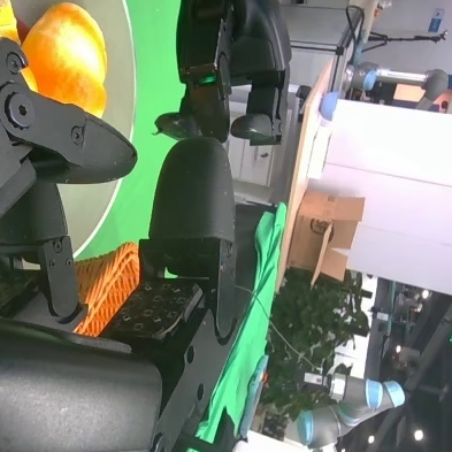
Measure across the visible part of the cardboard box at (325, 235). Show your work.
True size ≈ 42.7 cm
Edge pixels: (317, 276), (333, 196)
Size in pixels = sqrt((333 - 317)^2 + (276 - 196)^2) = 82 px
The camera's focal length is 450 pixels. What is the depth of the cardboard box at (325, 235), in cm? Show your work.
Depth = focal length * true size / size in pixels = 450 * 42.7 / 82 = 234.3 cm
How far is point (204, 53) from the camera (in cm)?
30.3
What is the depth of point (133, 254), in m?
0.431
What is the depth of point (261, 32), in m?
0.319
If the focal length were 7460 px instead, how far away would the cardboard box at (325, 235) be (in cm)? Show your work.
Depth = focal length * true size / size in pixels = 7460 * 42.7 / 82 = 3884.7 cm
